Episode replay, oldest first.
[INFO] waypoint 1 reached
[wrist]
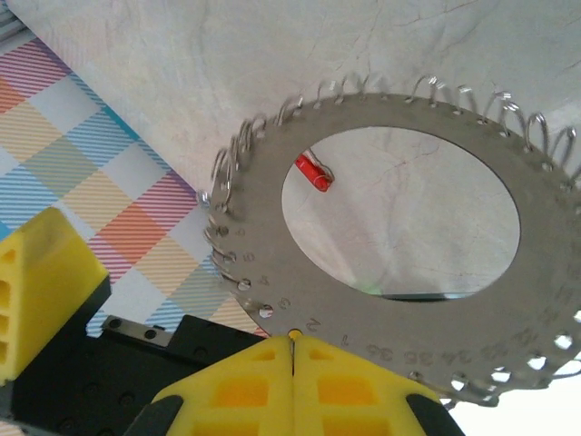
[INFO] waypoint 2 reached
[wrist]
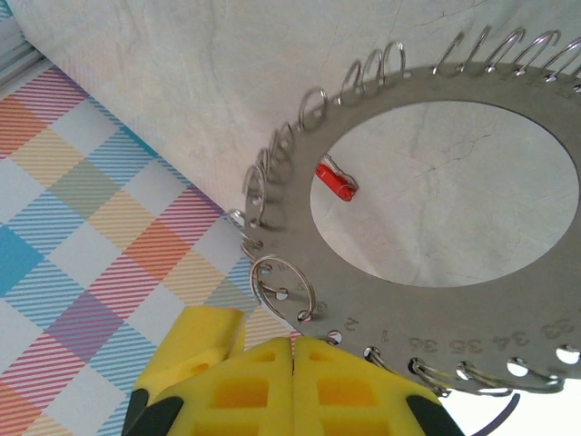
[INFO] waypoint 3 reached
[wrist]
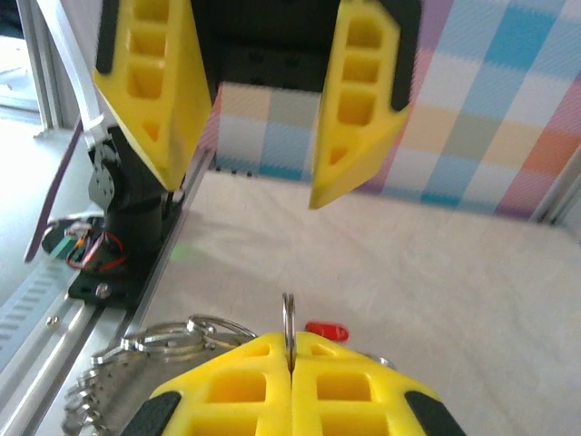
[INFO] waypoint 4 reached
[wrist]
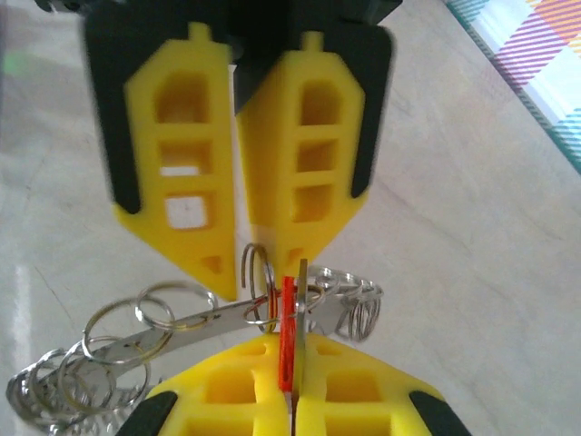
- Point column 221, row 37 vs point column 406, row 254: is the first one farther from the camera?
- no
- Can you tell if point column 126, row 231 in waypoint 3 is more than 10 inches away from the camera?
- yes
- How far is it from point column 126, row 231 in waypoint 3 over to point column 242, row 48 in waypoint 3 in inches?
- 11.6 inches
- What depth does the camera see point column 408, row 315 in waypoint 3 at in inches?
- 16.6 inches
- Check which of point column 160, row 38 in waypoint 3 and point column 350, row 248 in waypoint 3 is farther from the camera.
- point column 350, row 248 in waypoint 3
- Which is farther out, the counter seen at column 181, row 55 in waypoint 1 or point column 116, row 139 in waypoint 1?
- point column 116, row 139 in waypoint 1
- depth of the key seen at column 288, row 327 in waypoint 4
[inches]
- 2.9 inches
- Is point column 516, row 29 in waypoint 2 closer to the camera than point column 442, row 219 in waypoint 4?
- yes
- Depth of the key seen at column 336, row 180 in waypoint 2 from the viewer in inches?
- 13.4 inches
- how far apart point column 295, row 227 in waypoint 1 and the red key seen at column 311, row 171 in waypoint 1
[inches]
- 5.7 inches
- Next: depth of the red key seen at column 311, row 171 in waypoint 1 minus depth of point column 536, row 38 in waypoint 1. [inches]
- 7.4 inches
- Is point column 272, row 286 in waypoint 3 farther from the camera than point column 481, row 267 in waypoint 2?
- yes
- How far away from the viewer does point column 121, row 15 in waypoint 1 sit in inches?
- 15.1 inches
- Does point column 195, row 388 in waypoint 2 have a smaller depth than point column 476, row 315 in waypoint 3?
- yes
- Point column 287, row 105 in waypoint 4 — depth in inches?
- 3.1 inches
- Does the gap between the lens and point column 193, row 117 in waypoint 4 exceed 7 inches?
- no
